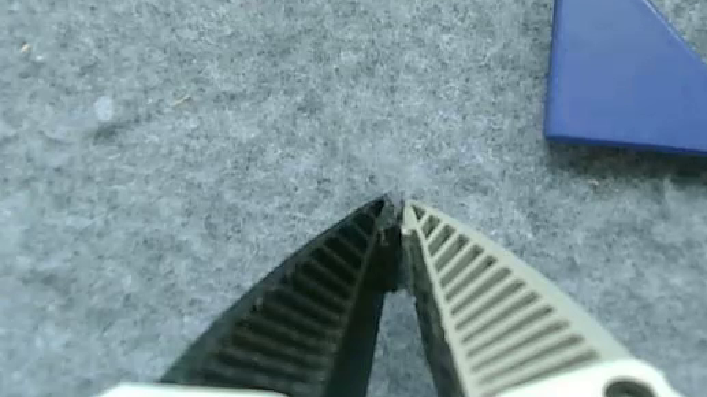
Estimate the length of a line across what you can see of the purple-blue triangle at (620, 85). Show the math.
True size ~ 3.1 cm
Opposite edges: (560, 139), (677, 35)
Size in pixels = sqrt((677 - 560)**2 + (139 - 35)**2) = 157 px
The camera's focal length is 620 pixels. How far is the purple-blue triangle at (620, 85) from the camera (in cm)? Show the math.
Depth = focal length * true size / size in pixels = 620 * 3.1 / 157 = 12.2 cm
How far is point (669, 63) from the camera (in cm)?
12.2
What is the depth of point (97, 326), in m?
0.135
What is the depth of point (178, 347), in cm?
13.4
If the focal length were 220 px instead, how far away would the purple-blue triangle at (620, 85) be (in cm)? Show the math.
Depth = focal length * true size / size in pixels = 220 * 3.1 / 157 = 4.3 cm
